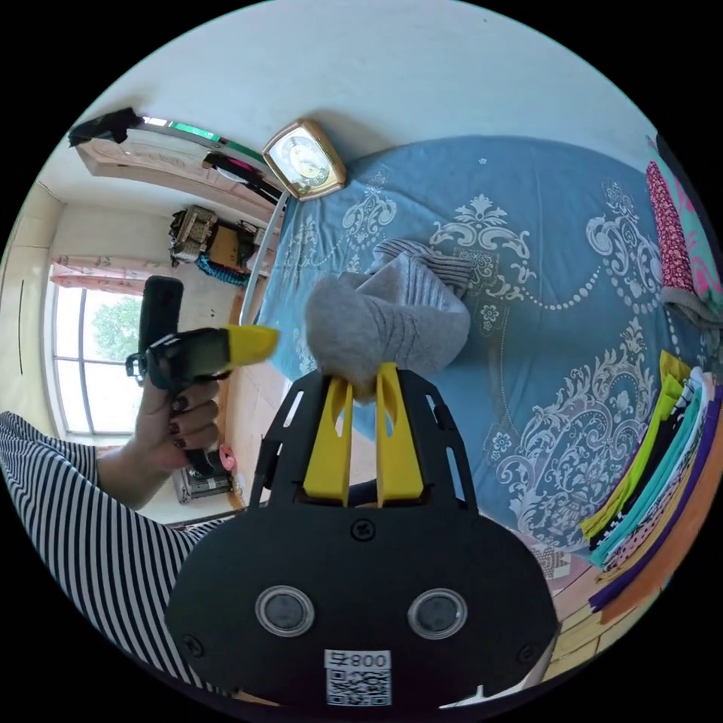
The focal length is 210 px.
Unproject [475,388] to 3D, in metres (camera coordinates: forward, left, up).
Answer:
(0.482, -0.278, -0.054)

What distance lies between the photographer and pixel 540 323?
1.273ft

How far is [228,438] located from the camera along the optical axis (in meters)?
3.552

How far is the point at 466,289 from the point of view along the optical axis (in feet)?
1.645

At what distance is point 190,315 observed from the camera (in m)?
2.601

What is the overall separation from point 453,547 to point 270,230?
1.444 metres

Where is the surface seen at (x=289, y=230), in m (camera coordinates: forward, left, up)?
(1.092, 0.457, 0.831)

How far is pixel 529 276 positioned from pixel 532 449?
1.379 ft

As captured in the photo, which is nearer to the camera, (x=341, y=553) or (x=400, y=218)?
(x=341, y=553)

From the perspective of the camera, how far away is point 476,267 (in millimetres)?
481

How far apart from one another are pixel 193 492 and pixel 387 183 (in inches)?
205.94

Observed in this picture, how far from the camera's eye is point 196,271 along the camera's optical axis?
2.422 meters

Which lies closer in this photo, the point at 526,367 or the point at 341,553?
the point at 341,553

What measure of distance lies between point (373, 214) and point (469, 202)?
14.97 inches

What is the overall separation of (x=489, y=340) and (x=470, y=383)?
0.119m

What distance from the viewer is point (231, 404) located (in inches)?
134.80

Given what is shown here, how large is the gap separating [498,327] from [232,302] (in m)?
3.777

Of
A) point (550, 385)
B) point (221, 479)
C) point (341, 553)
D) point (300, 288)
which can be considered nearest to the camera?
point (341, 553)

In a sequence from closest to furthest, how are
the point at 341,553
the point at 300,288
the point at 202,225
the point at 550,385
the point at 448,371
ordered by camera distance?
1. the point at 341,553
2. the point at 550,385
3. the point at 448,371
4. the point at 300,288
5. the point at 202,225

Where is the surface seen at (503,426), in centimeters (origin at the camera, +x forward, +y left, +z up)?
(43.2, -33.7, -14.4)

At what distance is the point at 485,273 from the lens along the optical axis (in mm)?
468

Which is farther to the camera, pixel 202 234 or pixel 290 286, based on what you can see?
pixel 202 234

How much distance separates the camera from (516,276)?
1.379 feet
